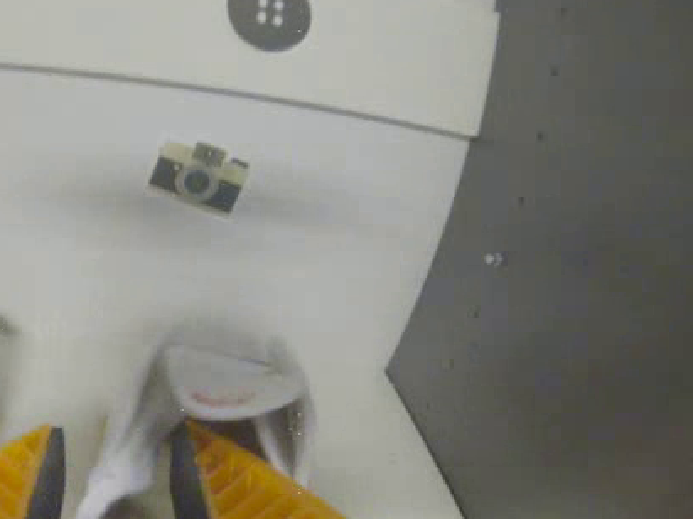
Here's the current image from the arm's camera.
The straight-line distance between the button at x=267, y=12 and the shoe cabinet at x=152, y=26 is five centimetres.
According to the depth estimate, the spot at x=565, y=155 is twenty-one centimetres from the camera.
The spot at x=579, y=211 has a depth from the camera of twenty centimetres.
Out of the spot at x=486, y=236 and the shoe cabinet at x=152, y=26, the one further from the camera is the spot at x=486, y=236.
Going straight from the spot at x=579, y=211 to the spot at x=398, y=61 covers eleven centimetres.
